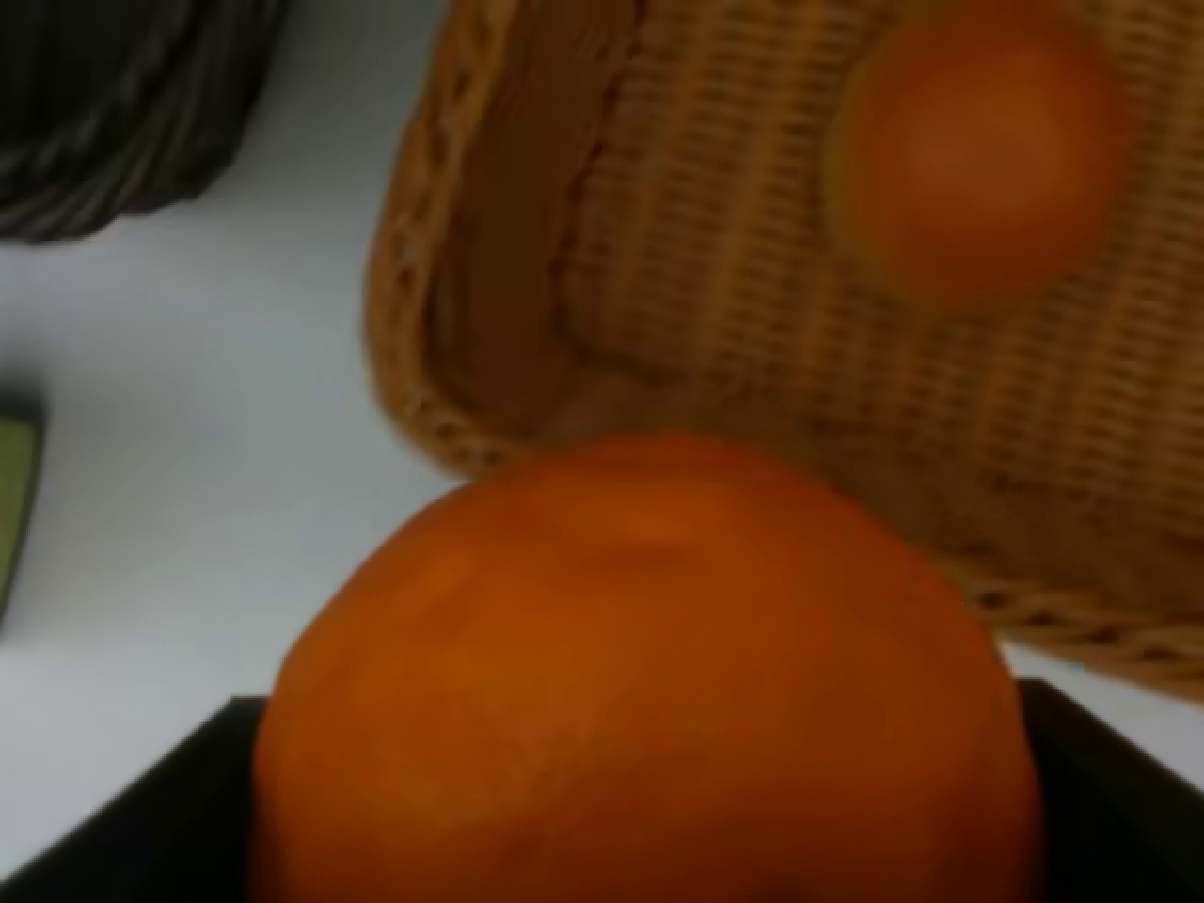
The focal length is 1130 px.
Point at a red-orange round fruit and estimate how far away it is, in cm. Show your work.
Position in the image: (981, 160)
Opposite edges: (832, 157), (1127, 157)
Apparent size = 1127 - 832 = 295 px
Real size: about 6.2 cm
Distance from the camera = focal length * real size / apparent size = 1130 * 6.2 / 295 = 23.7 cm
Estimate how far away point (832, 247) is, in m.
0.279
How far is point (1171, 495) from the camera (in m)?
0.282
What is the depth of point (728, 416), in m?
0.276
